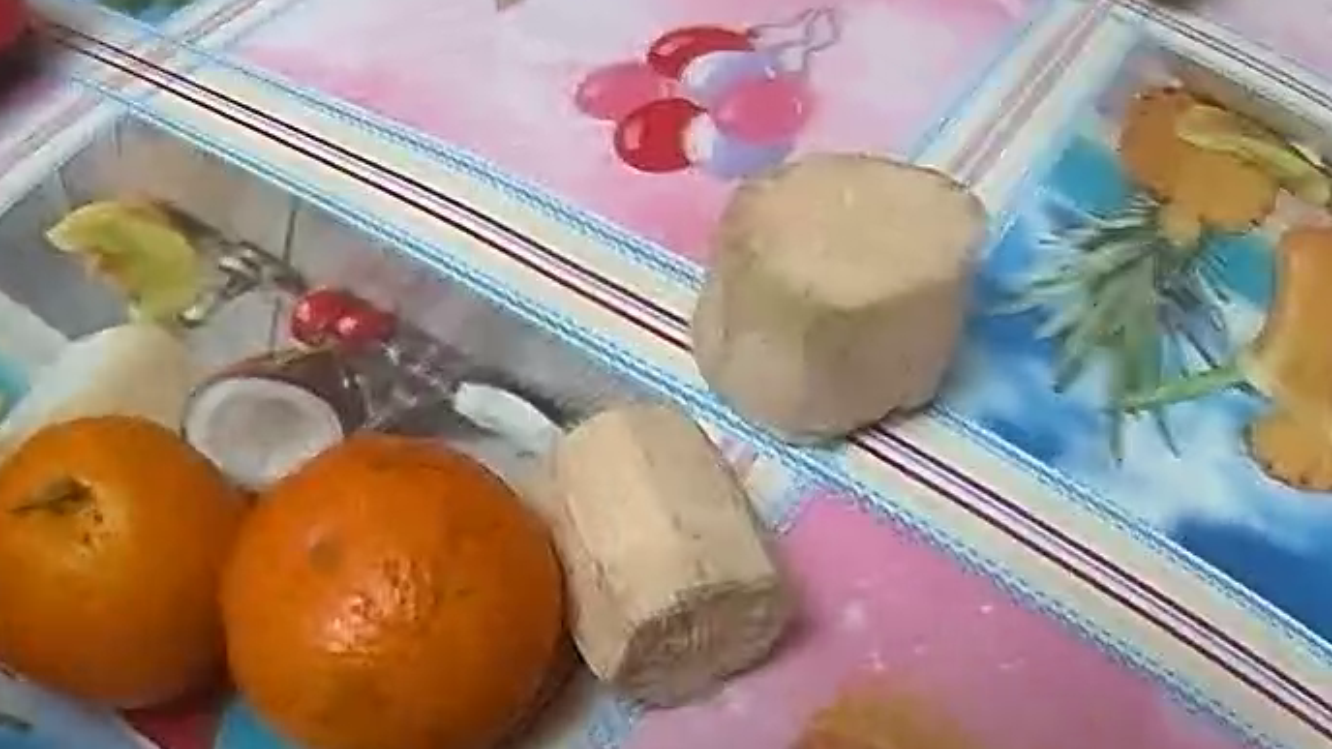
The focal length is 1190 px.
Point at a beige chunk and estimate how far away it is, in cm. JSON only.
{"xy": [831, 306], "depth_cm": 13.3}
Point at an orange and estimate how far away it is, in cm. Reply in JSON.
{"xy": [392, 587], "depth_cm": 11.4}
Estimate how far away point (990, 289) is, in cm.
17.0
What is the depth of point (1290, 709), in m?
0.130
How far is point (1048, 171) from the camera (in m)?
0.185
